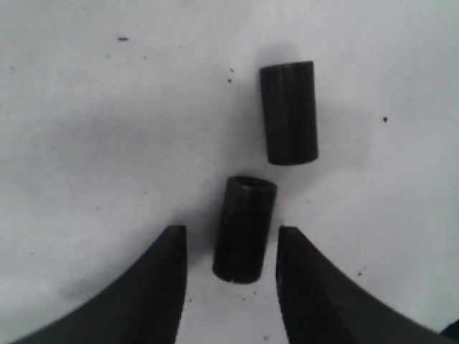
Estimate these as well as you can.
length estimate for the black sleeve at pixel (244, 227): 37 mm.
